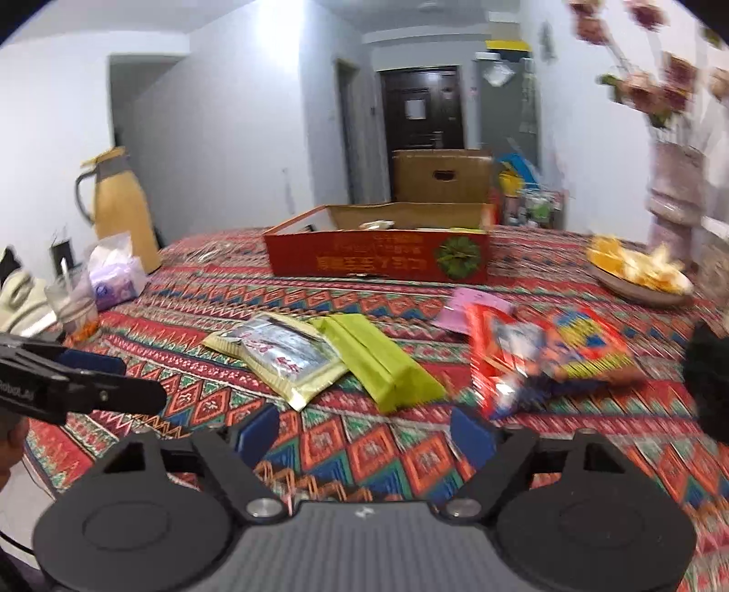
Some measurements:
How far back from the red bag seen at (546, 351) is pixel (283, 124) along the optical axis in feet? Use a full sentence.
From the viewpoint, pixel (283, 124) is farther than the red bag seen at (546, 351) by approximately 7.5 ft.
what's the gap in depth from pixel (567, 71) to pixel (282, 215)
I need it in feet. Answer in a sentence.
The depth of pixel (282, 215) minus the depth of pixel (567, 71) comes out to 5.9 ft.
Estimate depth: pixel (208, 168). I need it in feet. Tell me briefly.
The camera is separated from pixel (208, 168) by 9.7 ft.
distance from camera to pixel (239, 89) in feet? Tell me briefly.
The distance between the lens and pixel (239, 89) is 7.9 ft.
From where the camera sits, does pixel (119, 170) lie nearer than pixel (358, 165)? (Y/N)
Y.
